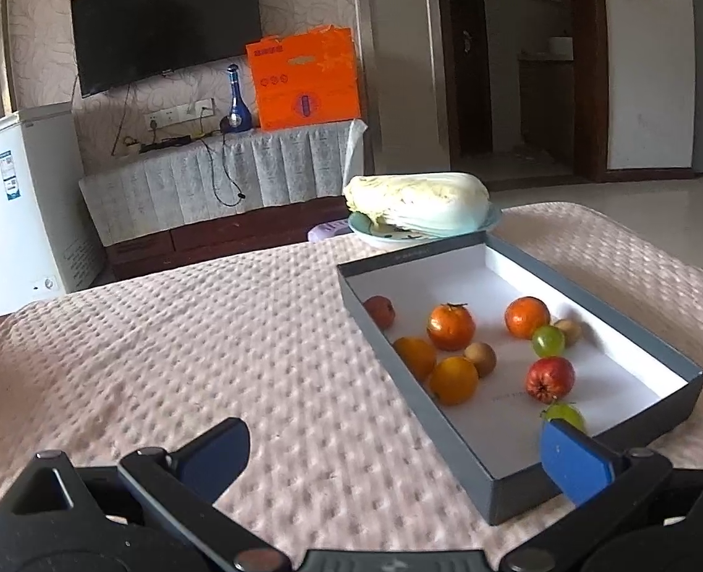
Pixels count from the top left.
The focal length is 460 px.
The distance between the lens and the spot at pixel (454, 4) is three hundred one centimetres.
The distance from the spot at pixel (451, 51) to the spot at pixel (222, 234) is one hundred forty-four centimetres.
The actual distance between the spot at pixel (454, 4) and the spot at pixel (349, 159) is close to two hundred eighteen centimetres.
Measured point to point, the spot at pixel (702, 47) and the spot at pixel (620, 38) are eighty-three centimetres apart.
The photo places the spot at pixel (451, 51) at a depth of two hundred nine centimetres.
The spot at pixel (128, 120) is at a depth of two hundred centimetres.
